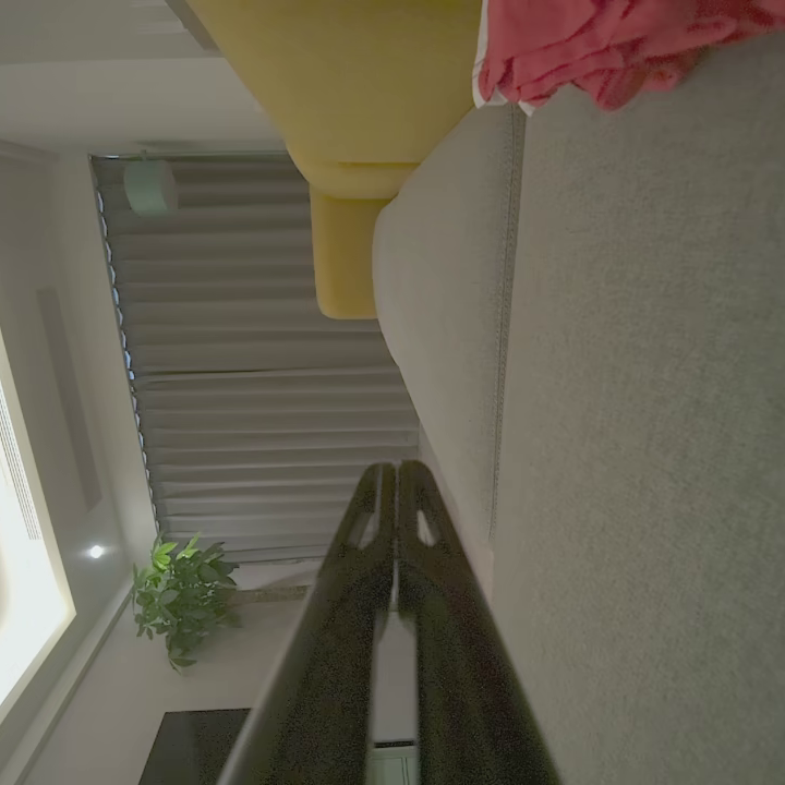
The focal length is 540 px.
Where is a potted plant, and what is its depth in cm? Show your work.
Pixel: (184, 593)
Opposite edges: (151, 565), (220, 627)
Size in the image = √((220 − 151)² + (627 − 565)²) = 93 px
Actual size ≈ 62.5 cm
Depth = focal length × actual size / size in the image = 540 × 62.5 / 93 = 362.9 cm
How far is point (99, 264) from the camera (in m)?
3.375
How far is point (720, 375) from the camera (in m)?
0.161
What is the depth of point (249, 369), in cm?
377.6
